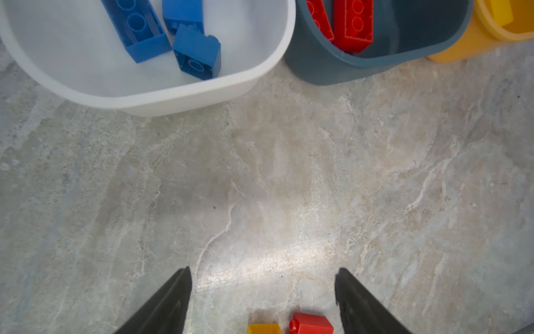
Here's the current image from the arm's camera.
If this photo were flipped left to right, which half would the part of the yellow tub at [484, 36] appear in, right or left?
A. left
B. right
A

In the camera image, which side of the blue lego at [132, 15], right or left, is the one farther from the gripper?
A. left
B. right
A

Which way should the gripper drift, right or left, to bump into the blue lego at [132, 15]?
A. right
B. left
B

